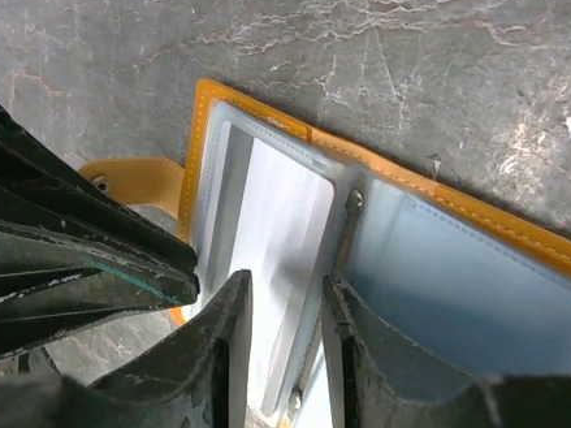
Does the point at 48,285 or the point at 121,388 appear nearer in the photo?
the point at 121,388

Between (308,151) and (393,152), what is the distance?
0.024 metres

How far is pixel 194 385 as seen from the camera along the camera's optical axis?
7.1cm

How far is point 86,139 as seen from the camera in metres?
0.269

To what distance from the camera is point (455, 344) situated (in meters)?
0.124

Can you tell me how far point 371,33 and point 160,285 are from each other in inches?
4.15

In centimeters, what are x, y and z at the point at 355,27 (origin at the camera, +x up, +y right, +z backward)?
(5.1, 1.9, -14.0)

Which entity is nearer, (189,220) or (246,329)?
(246,329)

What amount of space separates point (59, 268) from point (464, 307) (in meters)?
0.123

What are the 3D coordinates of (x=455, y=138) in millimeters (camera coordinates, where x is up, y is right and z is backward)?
(18, 41, -123)

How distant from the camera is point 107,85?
246 mm

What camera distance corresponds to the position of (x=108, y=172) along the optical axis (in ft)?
0.628

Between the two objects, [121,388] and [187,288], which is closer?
[121,388]

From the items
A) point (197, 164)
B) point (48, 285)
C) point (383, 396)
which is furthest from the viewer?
point (197, 164)

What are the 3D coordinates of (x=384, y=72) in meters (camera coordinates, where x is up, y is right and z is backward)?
(0.038, 0.026, -0.135)

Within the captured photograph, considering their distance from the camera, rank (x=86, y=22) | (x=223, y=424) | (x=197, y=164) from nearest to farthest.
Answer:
(x=223, y=424)
(x=197, y=164)
(x=86, y=22)

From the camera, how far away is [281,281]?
0.523ft

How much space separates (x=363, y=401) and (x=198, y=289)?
4.73 inches

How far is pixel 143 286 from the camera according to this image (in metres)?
0.174

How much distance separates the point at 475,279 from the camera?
118mm

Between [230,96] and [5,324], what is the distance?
0.110 meters

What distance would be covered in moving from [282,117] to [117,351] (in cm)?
17.9

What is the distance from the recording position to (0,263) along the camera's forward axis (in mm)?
159
